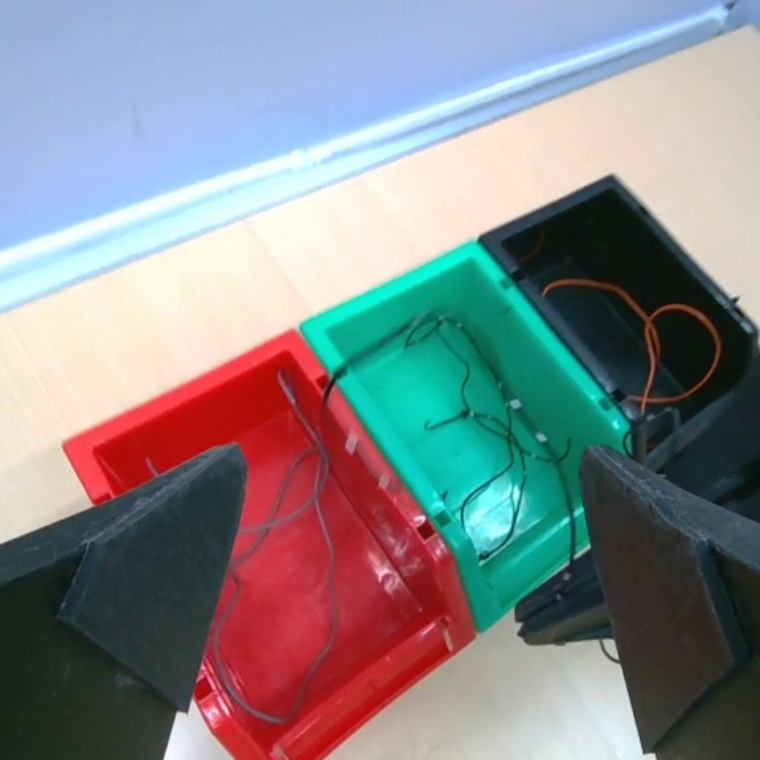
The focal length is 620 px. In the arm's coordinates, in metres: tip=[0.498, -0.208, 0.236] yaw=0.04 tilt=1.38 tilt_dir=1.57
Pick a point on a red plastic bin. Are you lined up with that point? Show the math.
Red plastic bin: at (404, 610)
Going straight down, the gripper lands at: (352, 601)
Error right in the picture ≈ 0.029 m
Error up in the picture ≈ -0.004 m
Picture right, in the arm's axes = (cos(yaw), sin(yaw)) = (cos(0.04), sin(0.04)) = (0.999, 0.040)
Picture up, in the arm's axes = (-sin(yaw), cos(yaw)) = (-0.040, 0.999)
Move = error right × picture right + error up × picture up = 0.029 × (0.999, 0.040) + (-0.004) × (-0.040, 0.999) = (0.029, -0.003) m
Goal = tip + move = (0.498, -0.208) + (0.029, -0.003) = (0.527, -0.211) m
Length of the move = √(0.029² + (-0.003)²) = 0.029 m
Lined up (within 0.02 m)? 0.029 ≥ 0.02, so no
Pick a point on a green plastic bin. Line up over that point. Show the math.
Green plastic bin: at (404, 388)
Going straight down, the gripper lands at: (352, 601)
Error right in the picture ≈ 0.026 m
Error up in the picture ≈ 0.131 m
Picture right, in the arm's axes = (cos(yaw), sin(yaw)) = (cos(0.04), sin(0.04)) = (0.999, 0.040)
Picture up, in the arm's axes = (-sin(yaw), cos(yaw)) = (-0.040, 0.999)
Move = error right × picture right + error up × picture up = 0.026 × (0.999, 0.040) + 0.131 × (-0.040, 0.999) = (0.021, 0.132) m
Goal = tip + move = (0.498, -0.208) + (0.021, 0.132) = (0.519, -0.076) m
Length of the move = √(0.021² + 0.132²) = 0.134 m
Lined up before the move (within 0.02 m)? 0.134 ≥ 0.02, so no
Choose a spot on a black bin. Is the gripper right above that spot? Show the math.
Black bin: at (597, 236)
Going straight down, the gripper lands at: (352, 601)
Error right in the picture ≈ 0.158 m
Error up in the picture ≈ 0.246 m
Picture right, in the arm's axes = (cos(yaw), sin(yaw)) = (cos(0.04), sin(0.04)) = (0.999, 0.040)
Picture up, in the arm's axes = (-sin(yaw), cos(yaw)) = (-0.040, 0.999)
Move = error right × picture right + error up × picture up = 0.158 × (0.999, 0.040) + 0.246 × (-0.040, 0.999) = (0.148, 0.252) m
Goal = tip + move = (0.498, -0.208) + (0.148, 0.252) = (0.646, 0.044) m
Length of the move = √(0.148² + 0.252²) = 0.292 m
Lined up (within 0.02 m)? 0.292 ≥ 0.02, so no
